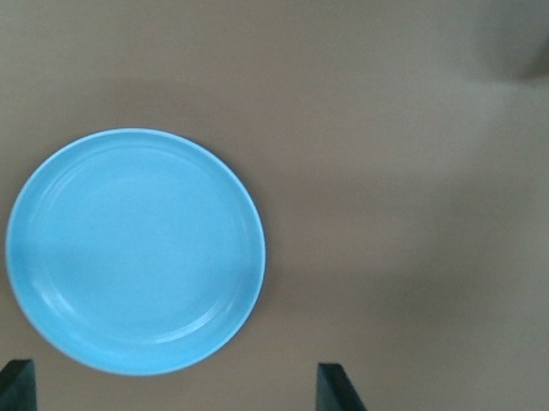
Q1. How far is the blue plate at (135, 251) from the end effector fingertips?
A1. About 22.8cm

